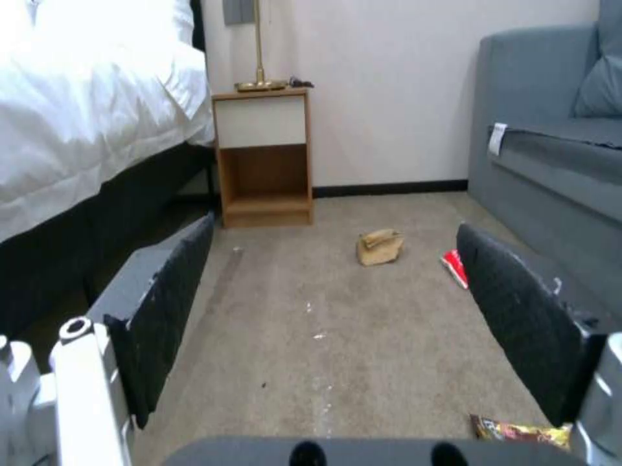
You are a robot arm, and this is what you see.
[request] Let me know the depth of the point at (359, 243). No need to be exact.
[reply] Around 113 cm.
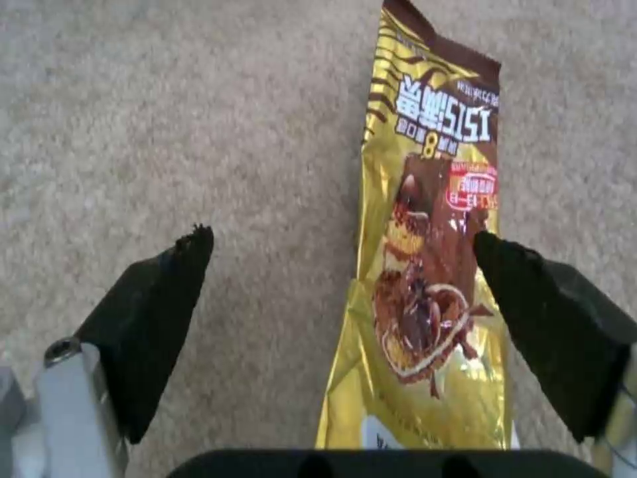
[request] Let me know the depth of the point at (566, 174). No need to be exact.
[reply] Around 16 cm.
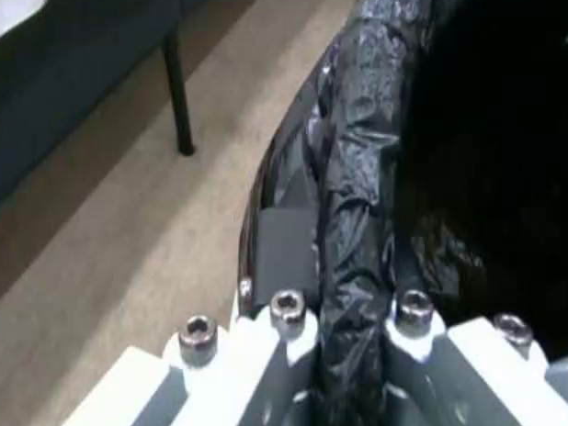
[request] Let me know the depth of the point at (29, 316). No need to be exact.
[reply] Around 58 cm.
